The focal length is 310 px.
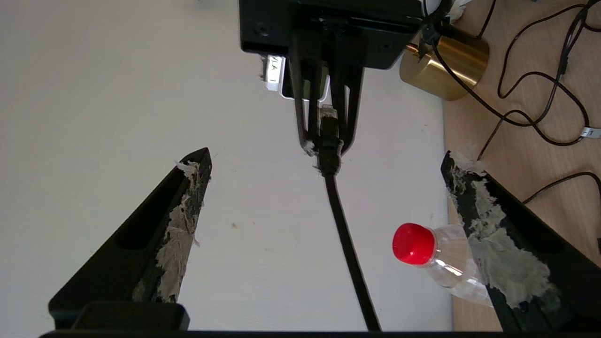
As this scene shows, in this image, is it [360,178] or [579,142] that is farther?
[360,178]

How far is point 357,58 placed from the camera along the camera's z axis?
0.583 feet

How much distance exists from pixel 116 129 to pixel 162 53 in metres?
0.147

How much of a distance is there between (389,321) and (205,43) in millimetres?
500

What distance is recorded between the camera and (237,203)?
40.9 centimetres

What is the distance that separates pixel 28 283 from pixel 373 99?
1.747 feet

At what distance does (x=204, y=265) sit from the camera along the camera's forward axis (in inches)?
14.45

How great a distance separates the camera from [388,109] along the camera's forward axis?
0.543 metres

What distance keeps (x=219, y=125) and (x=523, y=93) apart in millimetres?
449

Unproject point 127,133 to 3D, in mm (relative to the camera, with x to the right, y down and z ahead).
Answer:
(-233, -54, 411)

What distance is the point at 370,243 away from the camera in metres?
0.430

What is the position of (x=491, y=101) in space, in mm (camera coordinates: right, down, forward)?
(319, -119, 504)

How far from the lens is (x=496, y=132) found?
0.470m

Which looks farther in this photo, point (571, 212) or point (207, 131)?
point (207, 131)

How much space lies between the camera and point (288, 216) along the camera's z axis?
419 millimetres

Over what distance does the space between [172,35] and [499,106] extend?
1.762ft

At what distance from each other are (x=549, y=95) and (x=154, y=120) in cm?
53.8

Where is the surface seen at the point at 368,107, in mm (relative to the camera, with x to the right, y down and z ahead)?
(120, -113, 533)

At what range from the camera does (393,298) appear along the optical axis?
0.407 meters

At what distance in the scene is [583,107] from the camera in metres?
0.356

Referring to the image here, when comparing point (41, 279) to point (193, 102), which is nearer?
point (41, 279)
